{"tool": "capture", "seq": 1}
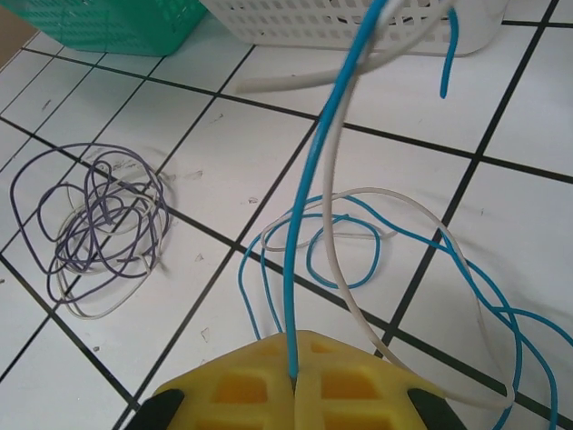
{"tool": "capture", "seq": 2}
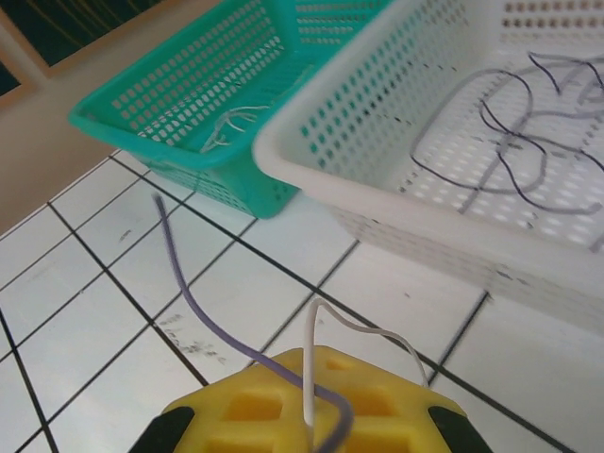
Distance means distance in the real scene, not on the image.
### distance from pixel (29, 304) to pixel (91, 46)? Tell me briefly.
Close to 380 mm.

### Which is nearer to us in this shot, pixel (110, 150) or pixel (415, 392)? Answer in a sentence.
Pixel (415, 392) is closest.

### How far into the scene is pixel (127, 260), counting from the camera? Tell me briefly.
Maybe 366 mm.

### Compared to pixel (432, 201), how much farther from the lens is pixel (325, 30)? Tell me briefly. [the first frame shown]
Just about 56 mm.

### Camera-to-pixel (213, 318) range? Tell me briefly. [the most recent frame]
290 mm from the camera.

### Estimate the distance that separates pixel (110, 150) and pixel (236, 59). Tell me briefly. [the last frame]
Around 226 mm, point to point.

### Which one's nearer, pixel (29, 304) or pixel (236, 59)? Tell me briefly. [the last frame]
Going with pixel (29, 304).

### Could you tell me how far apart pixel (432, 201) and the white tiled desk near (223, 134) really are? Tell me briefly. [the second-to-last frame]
Just about 155 mm.

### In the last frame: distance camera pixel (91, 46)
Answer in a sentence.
It's about 534 mm away.

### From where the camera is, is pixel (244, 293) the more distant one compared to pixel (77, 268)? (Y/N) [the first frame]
N.

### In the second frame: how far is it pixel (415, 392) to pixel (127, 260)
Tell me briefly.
355 mm

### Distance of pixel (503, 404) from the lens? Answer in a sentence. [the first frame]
I'd estimate 135 mm.

